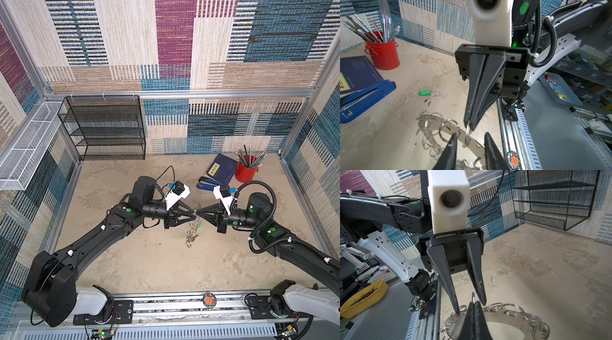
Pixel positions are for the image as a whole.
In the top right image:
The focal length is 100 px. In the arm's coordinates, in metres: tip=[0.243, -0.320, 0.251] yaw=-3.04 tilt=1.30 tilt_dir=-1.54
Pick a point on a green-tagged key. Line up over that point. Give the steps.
Green-tagged key: pixel (424, 93)
Going straight down, the gripper lands at: (469, 137)
Error right in the picture ≈ -0.128 m
Error up in the picture ≈ 0.223 m
Picture right, in the arm's axes = (cos(yaw), sin(yaw)) = (cos(-3.04), sin(-3.04)) = (-0.995, -0.101)
Picture up, in the arm's axes = (-sin(yaw), cos(yaw)) = (0.101, -0.995)
Move = error right * picture right + error up * picture up = -0.128 * (-0.995, -0.101) + 0.223 * (0.101, -0.995) = (0.150, -0.209) m
Target = tip + move = (0.243, -0.320) + (0.150, -0.209) = (0.393, -0.529) m
Length of the move = sqrt(0.150^2 + (-0.209)^2) = 0.257 m
Lined up before moving (within 0.02 m)? 0.257 >= 0.02, so no
